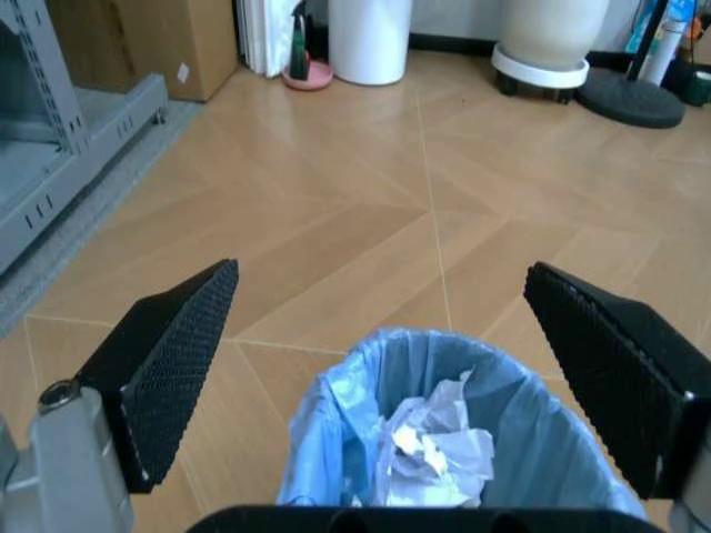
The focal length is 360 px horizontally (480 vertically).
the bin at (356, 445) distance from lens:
30 centimeters
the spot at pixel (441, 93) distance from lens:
151 centimeters
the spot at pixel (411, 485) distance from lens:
30 centimeters
